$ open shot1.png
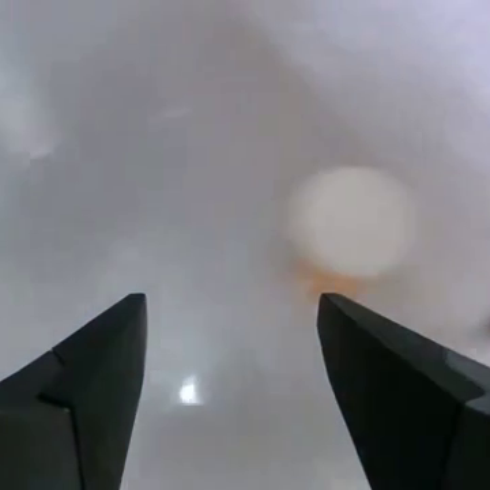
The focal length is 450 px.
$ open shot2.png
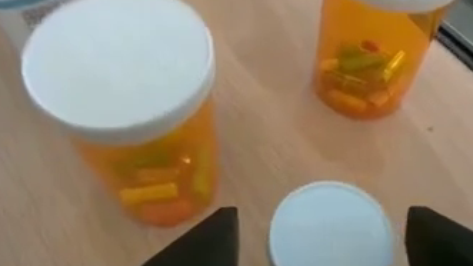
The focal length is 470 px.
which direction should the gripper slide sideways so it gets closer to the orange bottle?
left
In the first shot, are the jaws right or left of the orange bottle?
left
